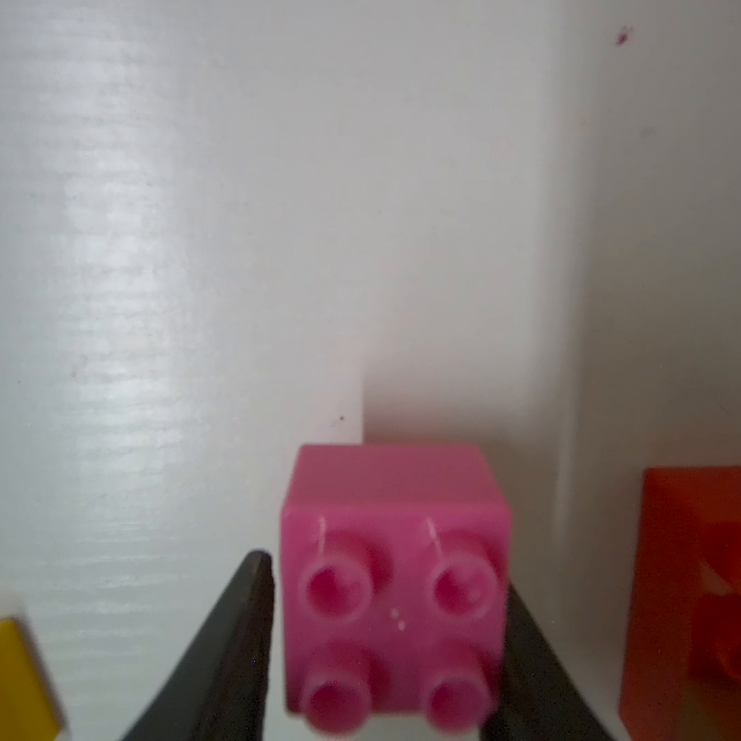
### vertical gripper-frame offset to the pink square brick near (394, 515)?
3.6 centimetres up.

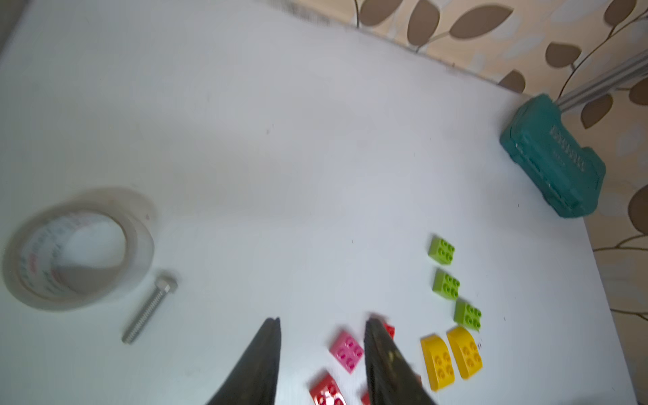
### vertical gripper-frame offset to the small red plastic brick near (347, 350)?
20.2 centimetres down.

